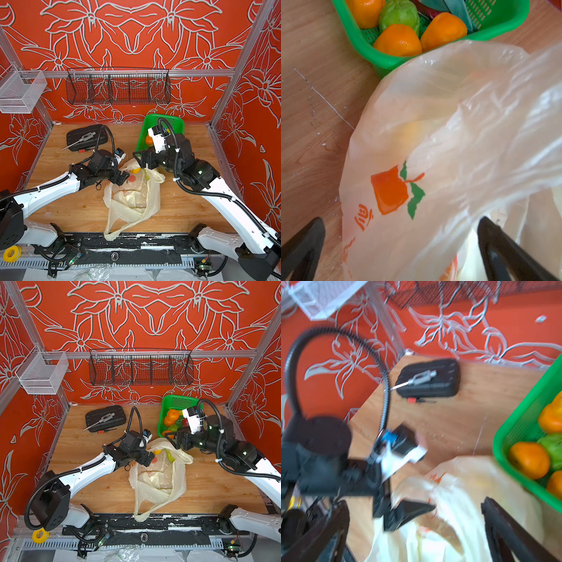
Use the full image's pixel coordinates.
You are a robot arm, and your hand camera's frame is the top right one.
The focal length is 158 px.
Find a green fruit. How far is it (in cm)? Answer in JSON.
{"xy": [399, 13], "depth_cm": 23.2}
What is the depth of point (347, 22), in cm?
18.2
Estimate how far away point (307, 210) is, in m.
0.208
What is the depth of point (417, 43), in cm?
22.3
